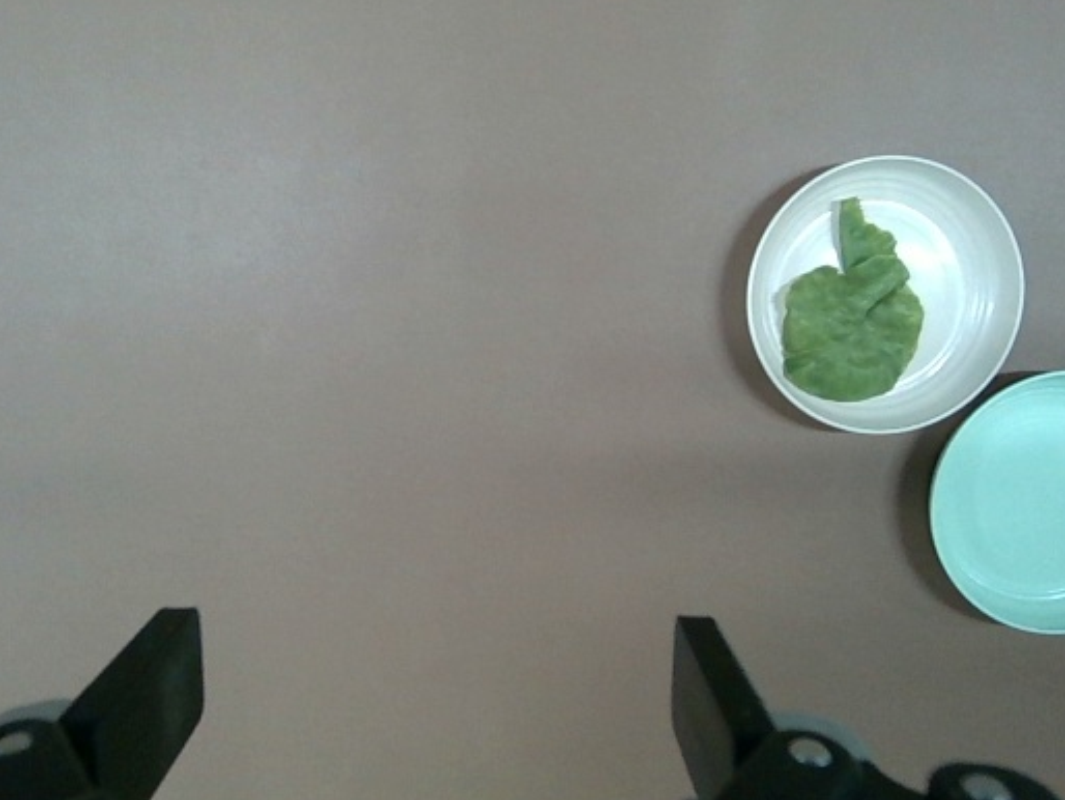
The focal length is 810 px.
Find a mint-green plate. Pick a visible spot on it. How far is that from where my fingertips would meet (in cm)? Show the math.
Where the fingertips would meet: pixel (438, 654), depth ≈ 16.4 cm
Mint-green plate: pixel (1037, 498), depth ≈ 59.9 cm
Ahead = object depth - fingertip depth = 59.9 - 16.4 = 43.5 cm
Right of the fingertips ≈ 42.3 cm
Down from the fingertips ≈ 4.9 cm
Total distance = √(ahead² + right² + down²) = √(43.5² + 42.3² + 4.9²) = 60.9 cm
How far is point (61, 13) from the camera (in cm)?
57.1
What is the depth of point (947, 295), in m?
0.582
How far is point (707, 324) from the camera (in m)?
0.594
